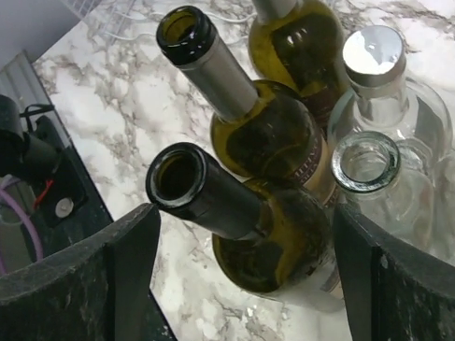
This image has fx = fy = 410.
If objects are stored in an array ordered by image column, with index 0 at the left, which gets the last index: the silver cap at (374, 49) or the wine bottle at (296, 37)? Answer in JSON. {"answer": "the silver cap"}
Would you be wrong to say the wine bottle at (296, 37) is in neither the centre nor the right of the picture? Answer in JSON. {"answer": "yes"}
